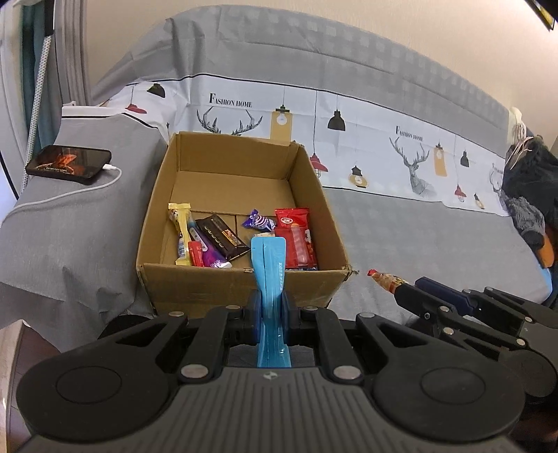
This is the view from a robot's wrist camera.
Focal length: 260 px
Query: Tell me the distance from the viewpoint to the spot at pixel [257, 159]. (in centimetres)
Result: It's about 56.3 cm away.
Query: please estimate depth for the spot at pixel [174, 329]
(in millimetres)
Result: 80 mm from the camera.
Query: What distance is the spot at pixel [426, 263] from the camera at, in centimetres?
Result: It's about 55.0 cm away.
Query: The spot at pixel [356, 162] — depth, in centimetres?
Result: The spot at pixel [356, 162] sits about 73.3 cm away.
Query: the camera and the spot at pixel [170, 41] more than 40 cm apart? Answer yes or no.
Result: Yes
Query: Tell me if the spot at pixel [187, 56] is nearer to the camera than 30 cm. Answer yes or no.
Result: No
